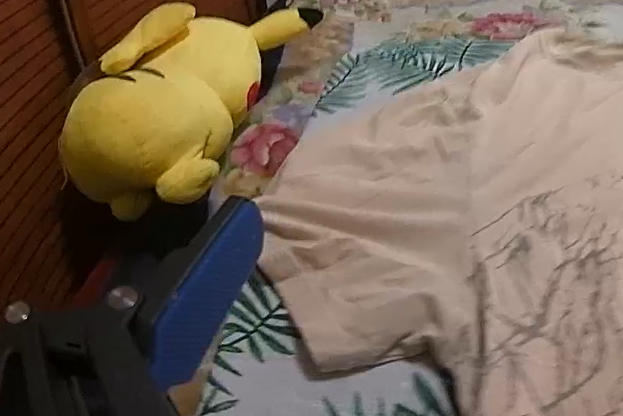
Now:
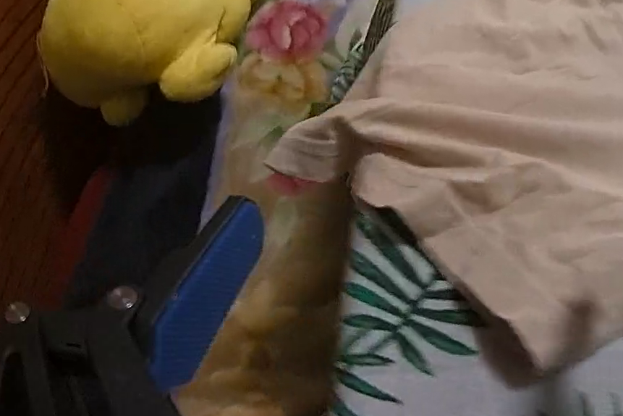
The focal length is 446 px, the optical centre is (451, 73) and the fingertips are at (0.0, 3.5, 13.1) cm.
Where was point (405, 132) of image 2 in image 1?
[279, 217]
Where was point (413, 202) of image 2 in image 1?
[270, 259]
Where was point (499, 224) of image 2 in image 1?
[321, 276]
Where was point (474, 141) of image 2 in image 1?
[319, 224]
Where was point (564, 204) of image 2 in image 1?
[363, 266]
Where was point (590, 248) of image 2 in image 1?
[372, 295]
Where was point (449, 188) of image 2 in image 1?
[291, 251]
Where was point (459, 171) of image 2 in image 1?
[301, 242]
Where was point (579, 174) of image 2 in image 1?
[388, 247]
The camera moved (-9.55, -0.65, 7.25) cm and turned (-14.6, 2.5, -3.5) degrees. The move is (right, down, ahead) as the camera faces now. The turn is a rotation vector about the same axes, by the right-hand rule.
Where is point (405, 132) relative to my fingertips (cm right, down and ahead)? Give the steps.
In image 1: (279, 217)
Lens distortion: too large to triangulate
Estimated depth ≈ 16.8 cm
Right of the camera = (x - centre x) * depth / focal length = (405 - 451) * 16.8 / 446 = -1.7 cm
Down from the camera = (y - centre y) * depth / focal length = (132 - 73) * 16.8 / 446 = 2.2 cm
From the fingertips = (right, down, depth) - fingertips = (-1.7, 2.2, 16.8) - (0.0, 3.5, 13.1) = (-1.7, -1.3, 3.7) cm
Between the fingers? no
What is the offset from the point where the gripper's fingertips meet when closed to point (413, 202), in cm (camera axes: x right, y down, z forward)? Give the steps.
In image 1: (270, 259)
Lens distortion: too large to triangulate
Estimated depth ≈ 14.4 cm
Right of the camera ≈ -1.3 cm
Down from the camera ≈ 4.3 cm
From the fingertips = (right, down, depth) - fingertips = (-1.3, 4.3, 14.4) - (0.0, 3.5, 13.1) = (-1.3, 0.8, 1.3) cm
Between the fingers? maybe
